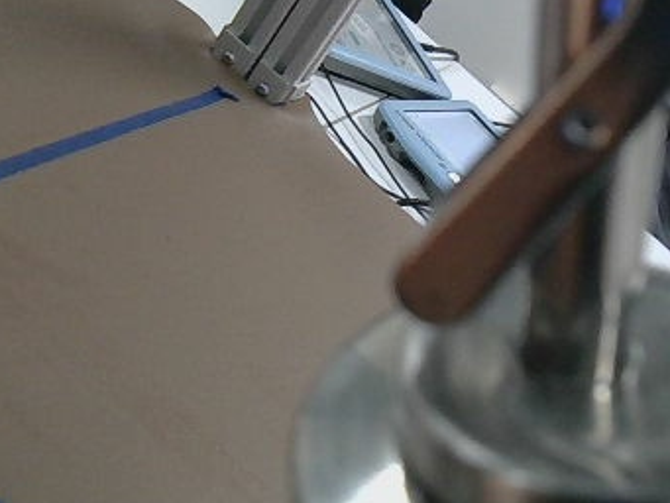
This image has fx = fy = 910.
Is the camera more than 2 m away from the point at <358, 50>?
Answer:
No
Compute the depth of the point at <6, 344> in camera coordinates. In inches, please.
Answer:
Roughly 16 in from the viewpoint.
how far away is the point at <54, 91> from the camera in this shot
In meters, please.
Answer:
It's about 0.54 m away.
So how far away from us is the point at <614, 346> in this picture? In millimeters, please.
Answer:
129 mm from the camera.
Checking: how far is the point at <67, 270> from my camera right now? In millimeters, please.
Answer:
Depth: 444 mm.
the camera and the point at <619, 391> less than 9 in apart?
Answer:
Yes
